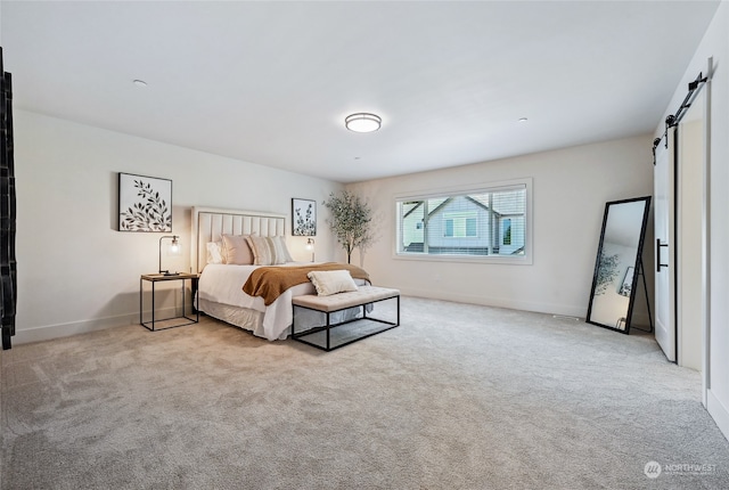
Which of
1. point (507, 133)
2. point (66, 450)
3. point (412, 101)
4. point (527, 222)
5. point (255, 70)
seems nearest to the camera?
point (66, 450)

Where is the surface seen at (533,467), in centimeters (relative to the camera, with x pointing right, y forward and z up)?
(78, 150, -103)

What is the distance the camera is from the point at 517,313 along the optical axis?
15.2 feet

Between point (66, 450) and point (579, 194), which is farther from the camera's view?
point (579, 194)

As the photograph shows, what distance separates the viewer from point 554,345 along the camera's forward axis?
3260 mm

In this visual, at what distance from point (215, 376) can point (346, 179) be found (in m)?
4.89

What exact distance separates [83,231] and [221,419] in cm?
322

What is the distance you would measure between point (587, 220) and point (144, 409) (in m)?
5.21

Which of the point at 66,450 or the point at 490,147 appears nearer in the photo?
the point at 66,450

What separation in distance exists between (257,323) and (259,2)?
2.85 meters

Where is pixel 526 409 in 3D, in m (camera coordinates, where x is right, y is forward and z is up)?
(1.01, 2.02, -1.03)

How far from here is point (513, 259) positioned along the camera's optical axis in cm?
505

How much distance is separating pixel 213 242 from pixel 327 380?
317 cm

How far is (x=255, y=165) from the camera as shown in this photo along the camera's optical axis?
17.9 feet

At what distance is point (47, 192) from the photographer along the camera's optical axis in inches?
137

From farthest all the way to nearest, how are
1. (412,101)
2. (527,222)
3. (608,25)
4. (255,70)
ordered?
(527,222) → (412,101) → (255,70) → (608,25)

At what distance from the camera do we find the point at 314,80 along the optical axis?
8.77ft

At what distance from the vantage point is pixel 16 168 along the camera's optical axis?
3305 millimetres

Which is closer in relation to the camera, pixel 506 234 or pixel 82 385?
pixel 82 385

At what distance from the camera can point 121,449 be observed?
1.63 metres

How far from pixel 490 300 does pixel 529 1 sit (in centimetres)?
425

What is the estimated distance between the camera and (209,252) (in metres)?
4.63

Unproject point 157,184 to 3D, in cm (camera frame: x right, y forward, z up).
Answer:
(-272, 427, 80)
